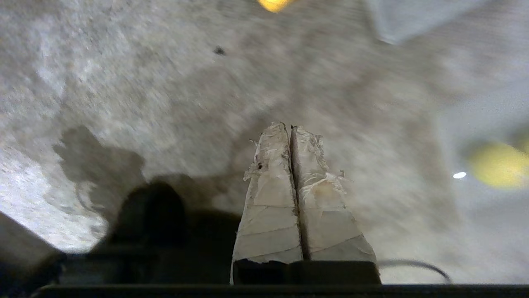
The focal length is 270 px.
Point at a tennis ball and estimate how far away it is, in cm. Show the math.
Position in the image: (498, 166)
Endpoints: (499, 142), (499, 188)
Size in pixels = 188 − 142 = 46 px
Real size ≈ 6.8 cm
Depth = focal length × real size / size in pixels = 270 × 6.8 / 46 = 39.9 cm
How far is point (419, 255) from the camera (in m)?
0.580
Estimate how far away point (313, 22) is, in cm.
34.7
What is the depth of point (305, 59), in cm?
37.4
